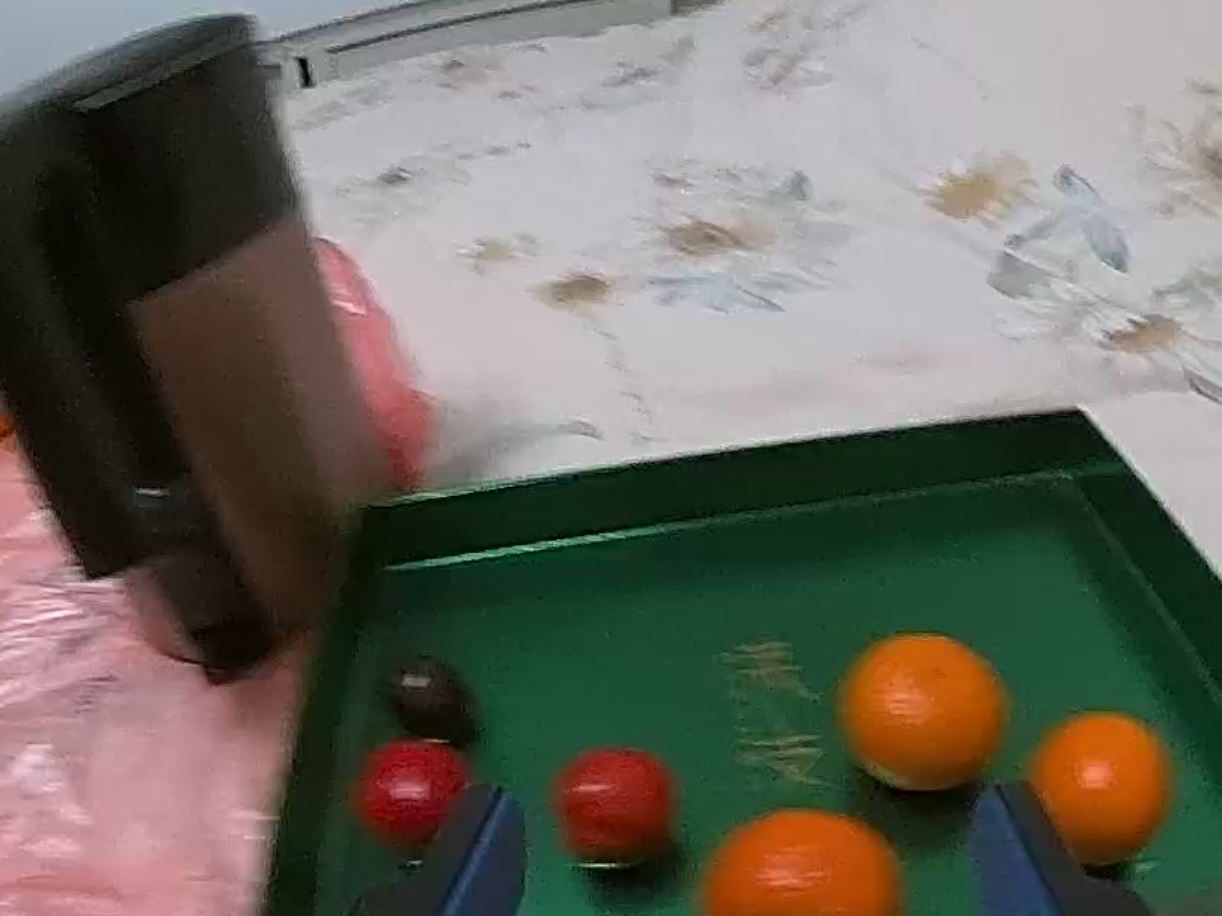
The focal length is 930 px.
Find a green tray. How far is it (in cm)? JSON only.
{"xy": [686, 610], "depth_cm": 33.0}
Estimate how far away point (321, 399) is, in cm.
33.1
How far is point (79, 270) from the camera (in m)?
0.22
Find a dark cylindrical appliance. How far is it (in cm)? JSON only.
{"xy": [125, 243], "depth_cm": 23.4}
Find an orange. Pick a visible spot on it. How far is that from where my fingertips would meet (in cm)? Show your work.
Where the fingertips would meet: pixel (757, 812), depth ~ 12.9 cm
Orange: pixel (921, 705), depth ~ 24.5 cm
Ahead = object depth - fingertip depth = 24.5 - 12.9 = 11.6 cm
Right of the fingertips ~ 4.5 cm
Down from the fingertips ~ 0.4 cm
Total distance = sqrt(ahead**2 + right**2 + down**2) = sqrt(11.6**2 + 4.5**2 + 0.4**2) = 12.4 cm
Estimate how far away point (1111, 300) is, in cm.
48.0
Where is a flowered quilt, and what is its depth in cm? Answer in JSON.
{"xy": [1171, 140], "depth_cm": 55.5}
